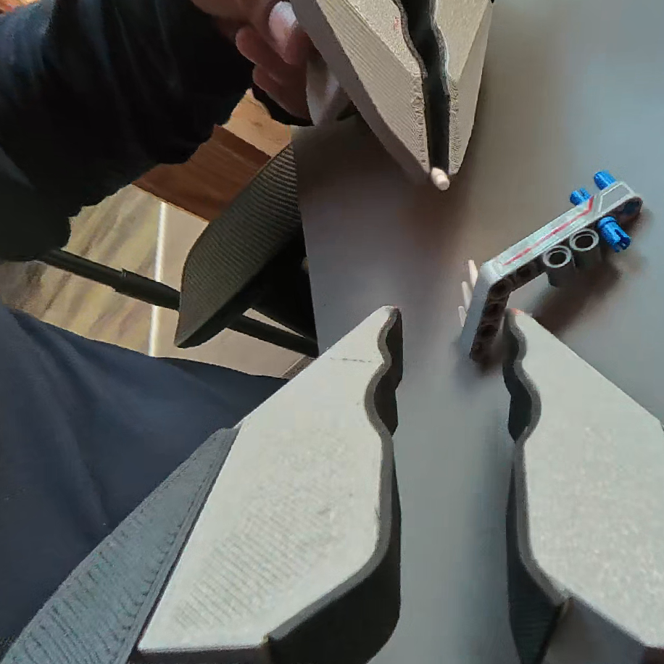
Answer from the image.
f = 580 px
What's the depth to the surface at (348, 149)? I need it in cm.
28.4

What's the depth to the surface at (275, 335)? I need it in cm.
98.1

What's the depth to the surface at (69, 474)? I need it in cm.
26.0

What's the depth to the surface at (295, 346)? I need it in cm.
100.6

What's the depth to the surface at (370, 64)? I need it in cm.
16.2

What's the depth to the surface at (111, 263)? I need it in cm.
317.0

